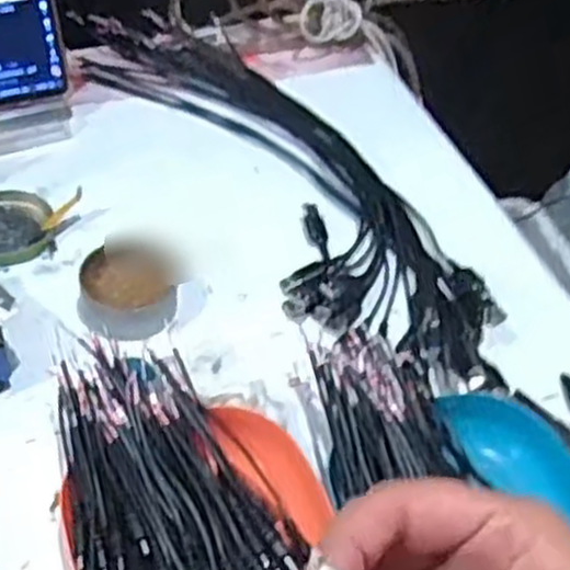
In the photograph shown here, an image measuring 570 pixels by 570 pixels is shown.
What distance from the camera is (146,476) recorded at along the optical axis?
1.448 ft

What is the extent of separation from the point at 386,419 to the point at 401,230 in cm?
19.4

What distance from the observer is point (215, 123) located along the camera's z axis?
0.711m

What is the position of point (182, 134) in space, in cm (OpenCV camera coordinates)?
(-8.1, -11.5, 69.8)

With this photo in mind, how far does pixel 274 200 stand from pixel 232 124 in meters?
0.091

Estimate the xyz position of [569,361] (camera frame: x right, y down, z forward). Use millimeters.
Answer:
(182, 51, 582)

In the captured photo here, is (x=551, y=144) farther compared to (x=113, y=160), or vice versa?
(x=551, y=144)

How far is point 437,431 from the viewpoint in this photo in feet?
1.649

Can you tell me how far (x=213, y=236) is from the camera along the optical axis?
2.075 ft

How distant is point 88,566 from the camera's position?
41.0cm

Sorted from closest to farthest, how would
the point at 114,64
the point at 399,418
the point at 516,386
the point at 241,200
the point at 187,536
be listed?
the point at 187,536 → the point at 399,418 → the point at 516,386 → the point at 241,200 → the point at 114,64

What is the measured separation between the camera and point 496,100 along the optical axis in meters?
1.166

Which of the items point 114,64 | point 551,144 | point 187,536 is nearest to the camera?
point 187,536

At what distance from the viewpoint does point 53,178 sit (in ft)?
2.115

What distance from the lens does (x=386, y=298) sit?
1.978 ft

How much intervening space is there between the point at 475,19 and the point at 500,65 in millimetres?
63

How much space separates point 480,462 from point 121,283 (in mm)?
252

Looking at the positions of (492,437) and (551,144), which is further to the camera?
(551,144)

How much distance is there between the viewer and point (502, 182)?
1201 mm

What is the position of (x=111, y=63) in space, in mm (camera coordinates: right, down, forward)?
(-145, -180, 740)

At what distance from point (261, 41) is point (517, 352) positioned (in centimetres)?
37.5

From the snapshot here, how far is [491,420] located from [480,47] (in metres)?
0.743

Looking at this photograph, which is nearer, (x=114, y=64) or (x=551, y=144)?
(x=114, y=64)
